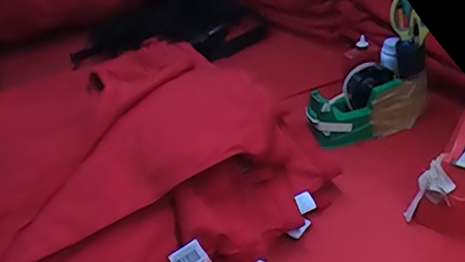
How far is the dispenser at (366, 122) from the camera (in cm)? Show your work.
Edge pixels: (306, 116), (427, 94)
Real span ~ 17.6 cm
Apparent span = sqrt((427 - 306)**2 + (116 - 94)**2) = 123 px
Focal length ~ 490 px
Distance = focal length * real span / apparent span = 490 * 17.6 / 123 = 70.1 cm
